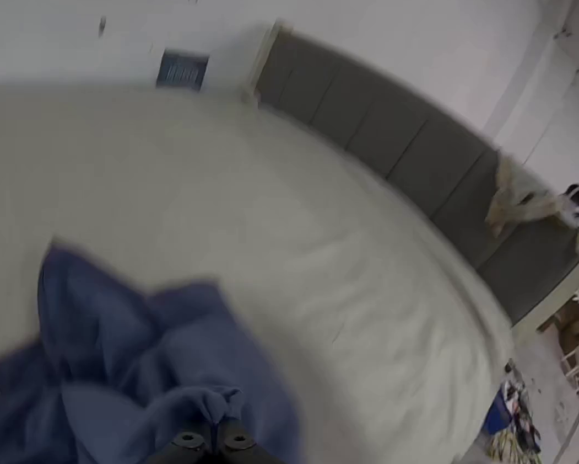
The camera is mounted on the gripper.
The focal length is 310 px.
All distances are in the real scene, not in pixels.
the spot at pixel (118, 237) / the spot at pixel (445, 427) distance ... 0.494 meters
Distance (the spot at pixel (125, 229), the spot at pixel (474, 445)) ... 0.577 meters
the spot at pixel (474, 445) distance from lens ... 0.354 meters
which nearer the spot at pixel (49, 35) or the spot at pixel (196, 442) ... The spot at pixel (196, 442)
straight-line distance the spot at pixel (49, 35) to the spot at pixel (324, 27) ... 1.094 meters
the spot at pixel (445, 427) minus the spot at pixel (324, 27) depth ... -0.902 meters
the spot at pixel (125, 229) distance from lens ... 0.331 meters
